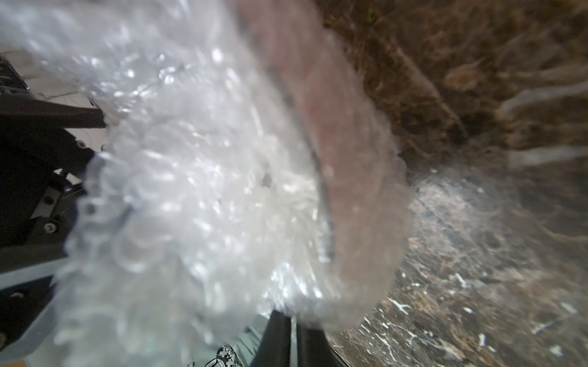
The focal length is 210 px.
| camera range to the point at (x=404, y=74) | 7.4cm |
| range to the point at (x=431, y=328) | 13.1cm |
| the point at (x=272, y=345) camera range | 6.3cm |
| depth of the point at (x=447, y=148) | 7.7cm |
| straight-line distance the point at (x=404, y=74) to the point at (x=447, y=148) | 3.0cm |
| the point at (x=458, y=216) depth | 8.7cm |
